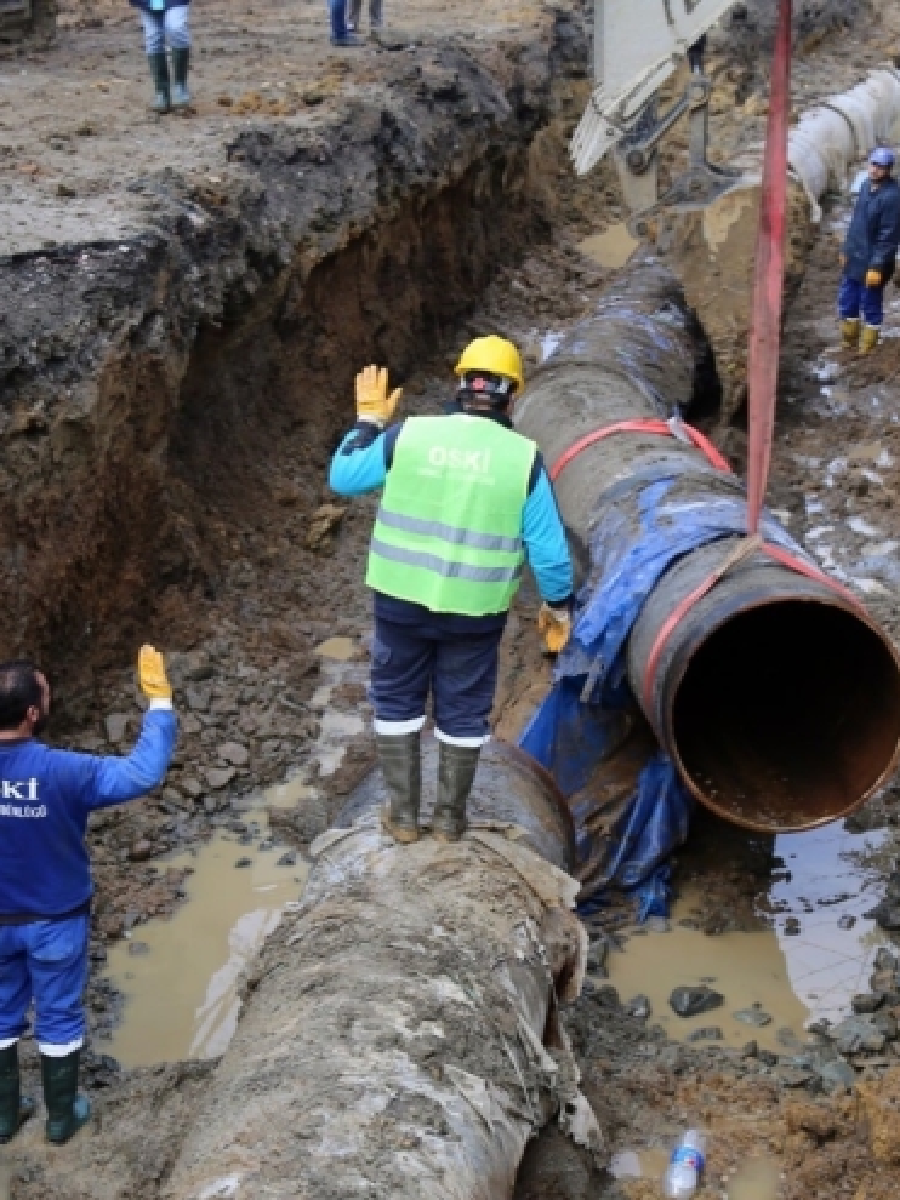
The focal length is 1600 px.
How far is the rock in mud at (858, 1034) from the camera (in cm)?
533.6
